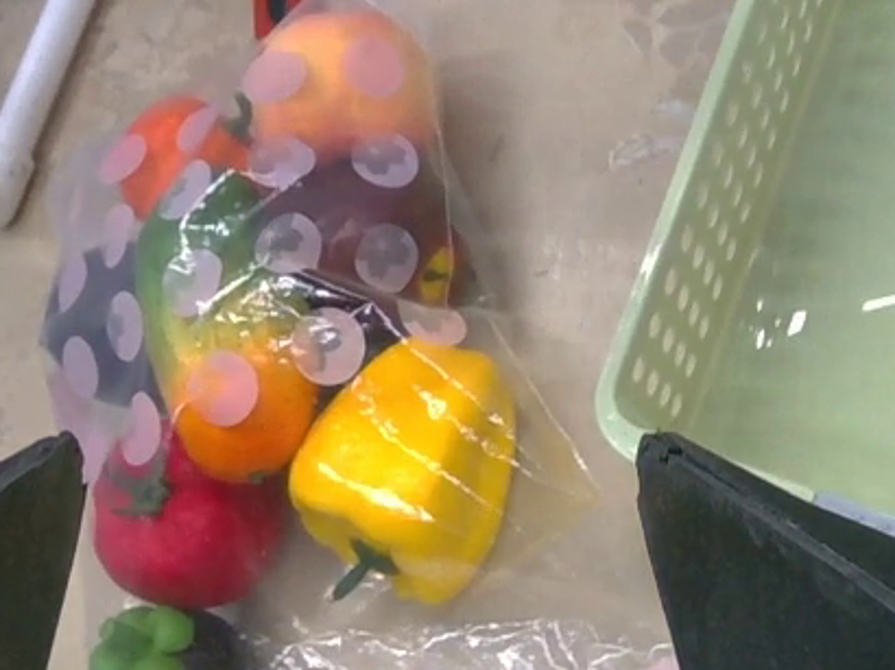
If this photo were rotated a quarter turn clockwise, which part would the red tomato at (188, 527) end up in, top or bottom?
top
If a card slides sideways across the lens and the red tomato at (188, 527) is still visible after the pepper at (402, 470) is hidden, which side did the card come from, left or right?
right
